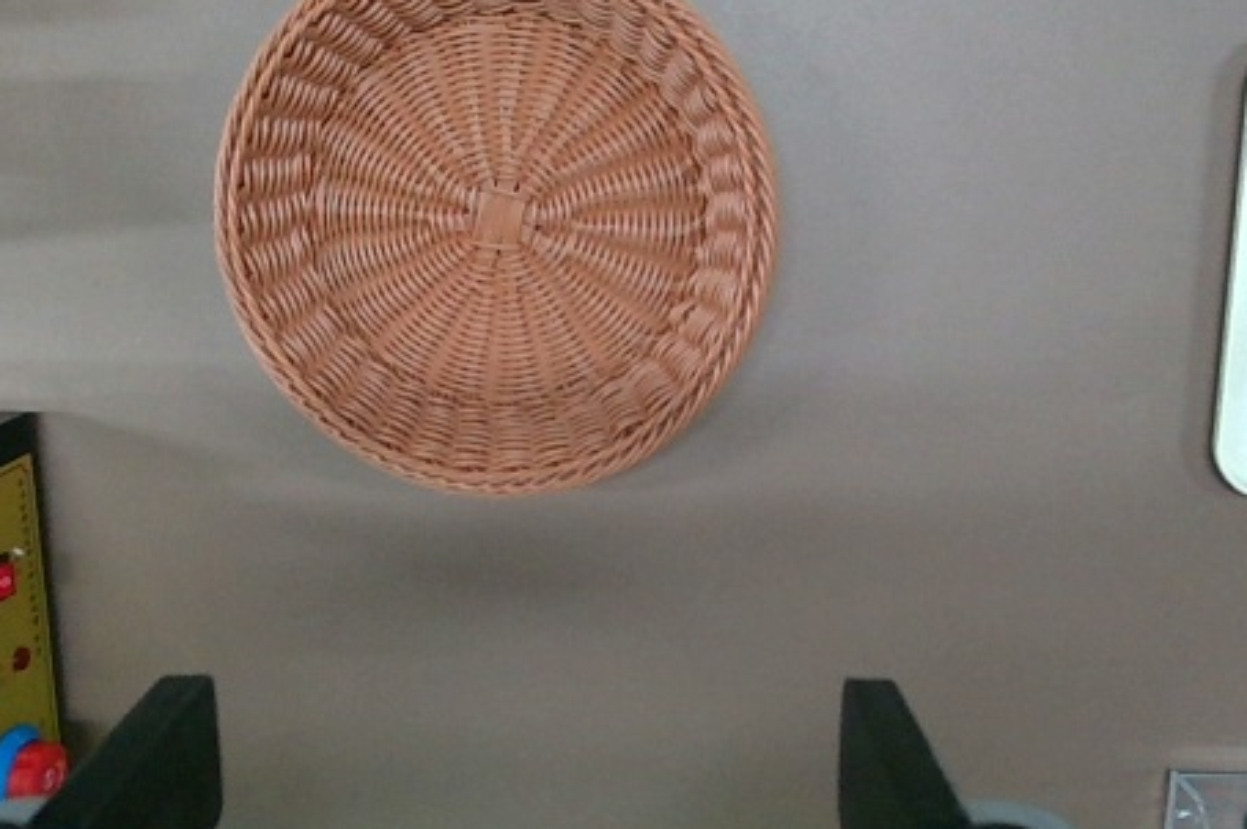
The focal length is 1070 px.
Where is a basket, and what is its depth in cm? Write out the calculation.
Position in the image: (495, 209)
Endpoints: (218, 209), (775, 209)
Size in the image = 775 - 218 = 557 px
Real size ≈ 28.8 cm
Depth = focal length · real size / size in the image = 1070 · 28.8 / 557 = 55.3 cm
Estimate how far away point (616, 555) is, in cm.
64.1
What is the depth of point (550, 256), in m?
0.592
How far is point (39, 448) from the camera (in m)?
0.640
